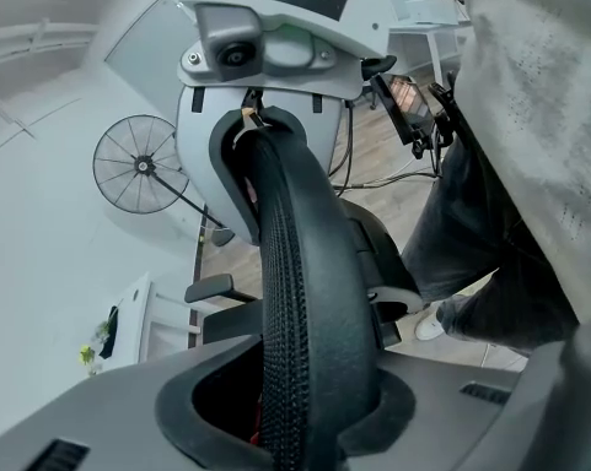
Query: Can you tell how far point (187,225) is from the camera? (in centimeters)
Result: Roughly 220.4 centimeters
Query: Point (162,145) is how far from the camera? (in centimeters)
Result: Roughly 145.6 centimeters
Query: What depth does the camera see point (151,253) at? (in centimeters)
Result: Roughly 156.8 centimeters
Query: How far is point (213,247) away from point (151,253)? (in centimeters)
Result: Roughly 76.1 centimeters
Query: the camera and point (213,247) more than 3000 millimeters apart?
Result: No
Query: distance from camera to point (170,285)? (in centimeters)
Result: Roughly 161.6 centimeters
